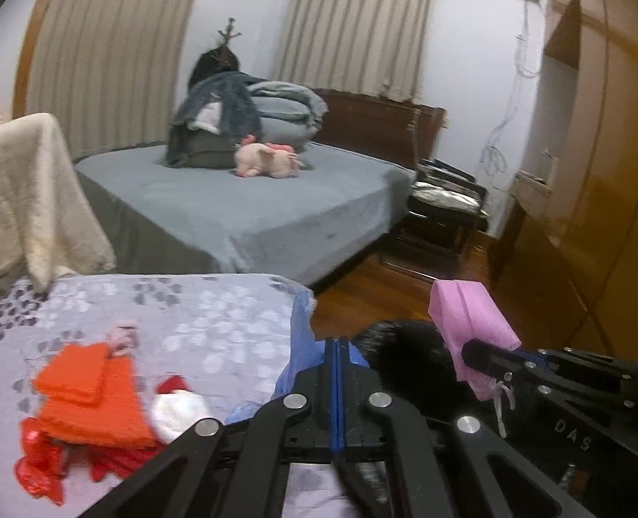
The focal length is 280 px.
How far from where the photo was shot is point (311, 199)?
1028mm

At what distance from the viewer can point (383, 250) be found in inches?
69.38

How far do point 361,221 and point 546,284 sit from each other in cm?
88.2

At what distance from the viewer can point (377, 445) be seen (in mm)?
61

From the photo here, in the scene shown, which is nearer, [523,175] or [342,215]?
[342,215]

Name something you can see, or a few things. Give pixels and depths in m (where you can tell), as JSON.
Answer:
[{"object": "orange scrubby cloth", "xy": [90, 400]}, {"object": "floral-print mattress", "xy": [224, 317], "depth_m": 0.368}, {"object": "white wad", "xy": [178, 412], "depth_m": 0.190}]

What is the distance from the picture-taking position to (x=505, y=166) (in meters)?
1.843

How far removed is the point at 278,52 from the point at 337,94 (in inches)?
37.20

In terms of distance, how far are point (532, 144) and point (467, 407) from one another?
223.6 centimetres

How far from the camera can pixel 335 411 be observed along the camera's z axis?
7.6 centimetres

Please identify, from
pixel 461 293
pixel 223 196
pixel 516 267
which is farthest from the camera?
pixel 516 267

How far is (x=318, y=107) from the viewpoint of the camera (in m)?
1.377

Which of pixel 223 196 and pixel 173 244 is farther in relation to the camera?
pixel 223 196

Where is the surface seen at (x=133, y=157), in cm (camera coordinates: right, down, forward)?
(-115.6, -64.0, 139.6)

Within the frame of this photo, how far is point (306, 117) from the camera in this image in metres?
1.325

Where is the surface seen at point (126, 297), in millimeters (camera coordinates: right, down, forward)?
(-296, 54, 357)

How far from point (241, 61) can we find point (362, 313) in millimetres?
2921

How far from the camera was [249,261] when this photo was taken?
0.751 meters
